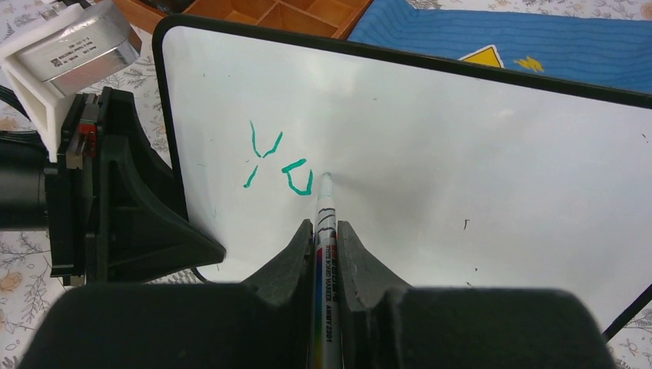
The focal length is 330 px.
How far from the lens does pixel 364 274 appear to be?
8.7 cm

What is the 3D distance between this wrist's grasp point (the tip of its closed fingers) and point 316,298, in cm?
5.0

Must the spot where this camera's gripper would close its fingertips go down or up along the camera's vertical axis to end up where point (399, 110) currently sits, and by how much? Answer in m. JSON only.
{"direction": "up", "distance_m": 0.058}

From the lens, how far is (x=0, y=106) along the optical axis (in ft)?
1.276

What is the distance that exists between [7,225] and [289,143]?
158mm

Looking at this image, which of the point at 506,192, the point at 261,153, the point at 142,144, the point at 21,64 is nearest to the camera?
the point at 21,64

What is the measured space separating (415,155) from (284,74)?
82 mm

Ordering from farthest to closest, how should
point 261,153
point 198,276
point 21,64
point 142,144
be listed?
point 198,276 > point 142,144 > point 261,153 > point 21,64

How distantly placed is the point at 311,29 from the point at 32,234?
1.190 ft

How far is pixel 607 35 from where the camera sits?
39.0cm

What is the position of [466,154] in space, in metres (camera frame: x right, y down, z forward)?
(0.070, -0.018, 0.170)

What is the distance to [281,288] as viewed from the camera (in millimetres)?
76

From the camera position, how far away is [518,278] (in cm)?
20.1

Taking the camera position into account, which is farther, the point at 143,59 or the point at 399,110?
the point at 143,59

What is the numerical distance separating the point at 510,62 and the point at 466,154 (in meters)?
0.285

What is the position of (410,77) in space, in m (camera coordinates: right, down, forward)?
(0.039, -0.053, 0.159)

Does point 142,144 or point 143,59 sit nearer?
point 142,144

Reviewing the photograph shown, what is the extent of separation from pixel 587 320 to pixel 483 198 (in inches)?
6.25

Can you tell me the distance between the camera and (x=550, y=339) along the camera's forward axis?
0.031 m

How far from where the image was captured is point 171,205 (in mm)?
254

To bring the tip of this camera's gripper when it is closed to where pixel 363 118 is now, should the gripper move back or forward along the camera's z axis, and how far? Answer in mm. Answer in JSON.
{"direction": "forward", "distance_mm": 26}

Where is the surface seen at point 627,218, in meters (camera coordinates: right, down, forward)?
(0.150, 0.015, 0.165)

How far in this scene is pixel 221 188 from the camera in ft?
0.738

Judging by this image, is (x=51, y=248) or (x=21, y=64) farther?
(x=51, y=248)

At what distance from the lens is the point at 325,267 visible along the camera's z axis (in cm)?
11.1

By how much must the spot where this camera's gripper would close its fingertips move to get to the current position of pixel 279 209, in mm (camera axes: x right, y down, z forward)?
(-32, -4, 71)
